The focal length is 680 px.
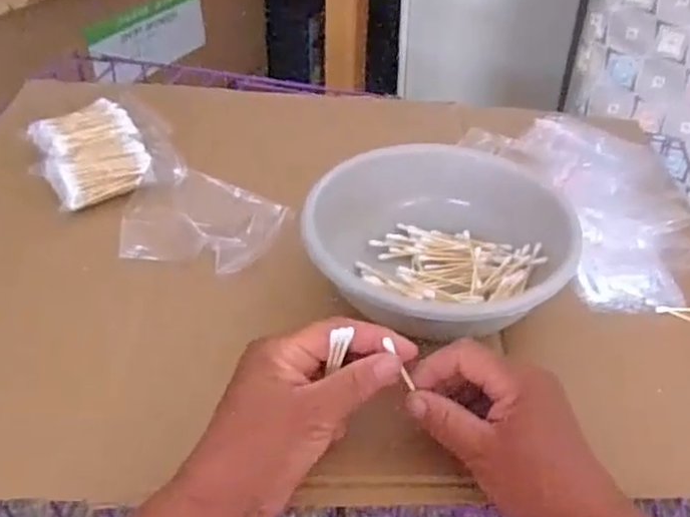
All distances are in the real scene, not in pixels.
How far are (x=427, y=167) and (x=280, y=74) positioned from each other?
3.649 feet

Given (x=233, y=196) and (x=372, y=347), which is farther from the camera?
(x=233, y=196)

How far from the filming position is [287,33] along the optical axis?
60.83 inches

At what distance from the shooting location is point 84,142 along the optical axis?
0.62 m

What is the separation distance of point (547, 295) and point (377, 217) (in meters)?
0.16

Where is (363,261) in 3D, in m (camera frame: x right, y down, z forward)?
(0.016, 0.002, 0.530)

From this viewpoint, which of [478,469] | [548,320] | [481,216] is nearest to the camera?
[478,469]

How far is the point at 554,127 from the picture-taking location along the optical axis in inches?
26.40

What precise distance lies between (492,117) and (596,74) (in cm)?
15.5

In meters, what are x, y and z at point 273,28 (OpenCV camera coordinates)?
(-0.151, -0.504, 1.540)

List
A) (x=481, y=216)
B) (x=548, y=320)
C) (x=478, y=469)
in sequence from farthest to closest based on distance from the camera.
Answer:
(x=481, y=216) > (x=548, y=320) > (x=478, y=469)

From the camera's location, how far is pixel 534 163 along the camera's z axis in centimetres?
63.3

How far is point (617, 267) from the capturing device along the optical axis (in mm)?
523

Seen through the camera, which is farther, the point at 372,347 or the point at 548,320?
the point at 548,320

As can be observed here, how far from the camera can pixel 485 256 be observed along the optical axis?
0.51m

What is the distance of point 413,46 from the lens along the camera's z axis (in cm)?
131.3

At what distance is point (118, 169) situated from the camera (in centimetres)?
58.8

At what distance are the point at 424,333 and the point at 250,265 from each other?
0.517 ft

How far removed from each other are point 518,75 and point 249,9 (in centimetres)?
60.6

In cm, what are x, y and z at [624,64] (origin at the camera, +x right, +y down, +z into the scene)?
(36.8, -25.6, 86.2)

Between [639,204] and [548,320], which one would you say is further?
[639,204]

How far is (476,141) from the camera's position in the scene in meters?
0.67

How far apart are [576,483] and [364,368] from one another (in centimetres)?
12.5
